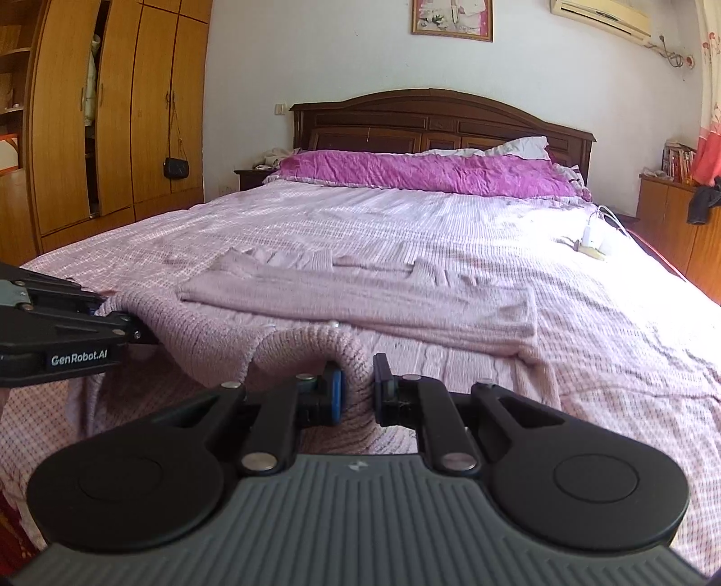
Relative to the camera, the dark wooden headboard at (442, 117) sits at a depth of 2.0 m.
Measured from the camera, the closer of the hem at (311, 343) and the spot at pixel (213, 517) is the spot at pixel (213, 517).
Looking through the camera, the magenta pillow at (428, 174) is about 1.6 m away.
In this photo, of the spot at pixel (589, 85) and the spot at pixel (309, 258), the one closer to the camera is the spot at pixel (309, 258).
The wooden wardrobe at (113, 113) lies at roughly 1.6 m from the camera.
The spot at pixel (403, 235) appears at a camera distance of 0.7 m.
